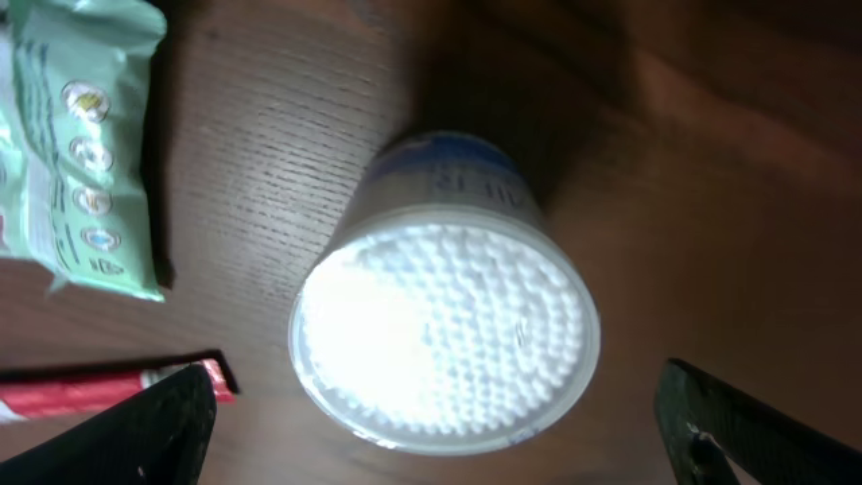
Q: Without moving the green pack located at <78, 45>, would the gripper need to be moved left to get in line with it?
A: yes
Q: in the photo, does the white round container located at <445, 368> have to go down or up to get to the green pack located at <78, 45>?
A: up
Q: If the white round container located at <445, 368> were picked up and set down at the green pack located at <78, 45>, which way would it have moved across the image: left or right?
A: left
